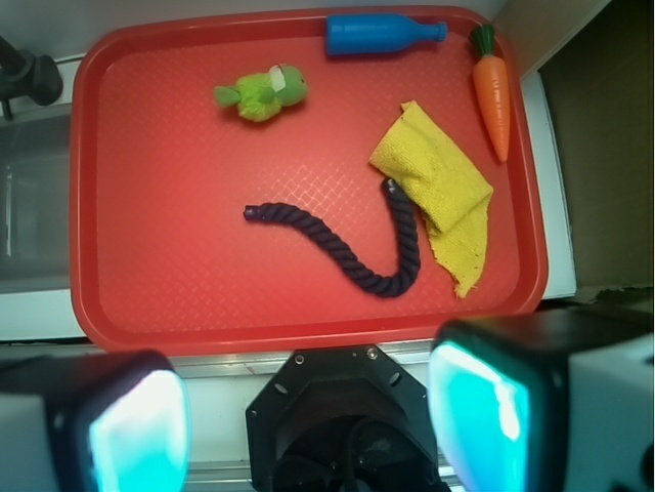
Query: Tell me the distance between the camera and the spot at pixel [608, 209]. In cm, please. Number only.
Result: 26.0
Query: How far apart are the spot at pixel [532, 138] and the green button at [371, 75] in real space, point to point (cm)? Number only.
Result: not in frame
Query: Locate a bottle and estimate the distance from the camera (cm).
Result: [382, 33], 28.1 cm
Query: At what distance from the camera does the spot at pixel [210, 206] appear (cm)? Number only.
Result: 28.6
